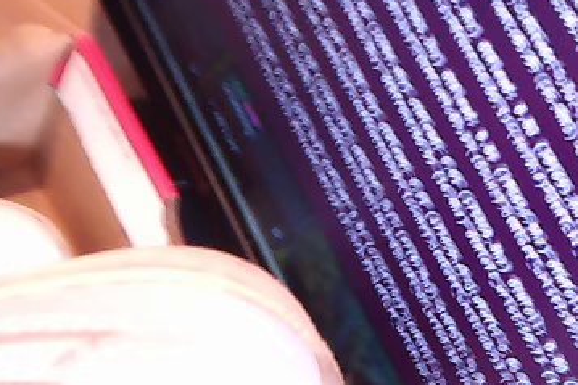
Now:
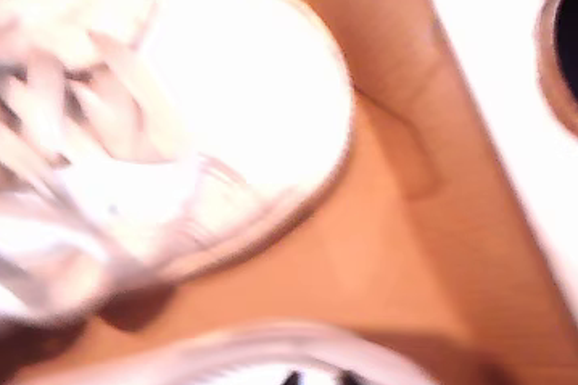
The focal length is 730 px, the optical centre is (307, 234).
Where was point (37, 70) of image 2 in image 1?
out of view
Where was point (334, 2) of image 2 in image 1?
[69, 215]
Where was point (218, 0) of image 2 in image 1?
out of view
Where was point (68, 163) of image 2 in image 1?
out of view
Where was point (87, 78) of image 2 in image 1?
out of view
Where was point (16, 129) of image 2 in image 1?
out of view
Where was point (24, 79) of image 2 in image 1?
out of view
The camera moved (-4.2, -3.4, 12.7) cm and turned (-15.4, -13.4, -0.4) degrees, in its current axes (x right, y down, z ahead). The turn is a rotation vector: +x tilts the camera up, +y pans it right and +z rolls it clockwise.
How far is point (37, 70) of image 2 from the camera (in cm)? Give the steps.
In image 1: out of view, so can't triangulate
Depth by eye ~ 16.1 cm
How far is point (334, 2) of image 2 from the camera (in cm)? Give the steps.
In image 1: (69, 215)
Lens distortion: small
Corrected for the turn = (69, 215) rotated by (15.4, 13.4, 0.4) degrees = (243, 16)
Shift in x = 243 - 334 = -91 px
Pixels from centre = 243 - 307 = -64 px
Depth = (focal length * move right - pixels from centre * move ahead) / shift = (730 * (-4.2) - (-64) * 12.7) / (-91) = (-3066 - (-812.8)) / (-91) = -2253.2 / (-91) = 24.8 cm
